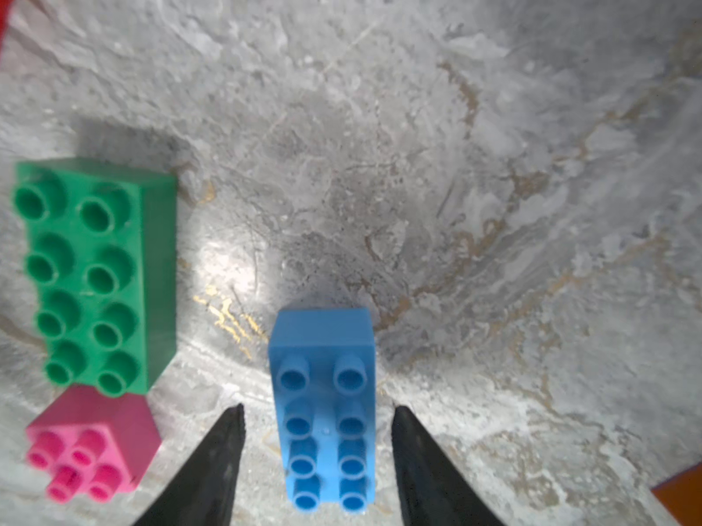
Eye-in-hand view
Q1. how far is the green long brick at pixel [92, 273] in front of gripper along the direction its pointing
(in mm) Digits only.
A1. 6

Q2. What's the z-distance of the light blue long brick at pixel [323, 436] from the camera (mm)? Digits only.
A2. 91

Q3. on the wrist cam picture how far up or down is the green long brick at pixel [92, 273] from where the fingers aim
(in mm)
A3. up 49

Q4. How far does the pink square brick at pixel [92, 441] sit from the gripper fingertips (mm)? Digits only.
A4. 79

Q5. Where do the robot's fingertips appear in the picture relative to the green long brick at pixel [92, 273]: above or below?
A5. below

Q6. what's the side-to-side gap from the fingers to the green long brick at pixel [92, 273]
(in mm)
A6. left 61

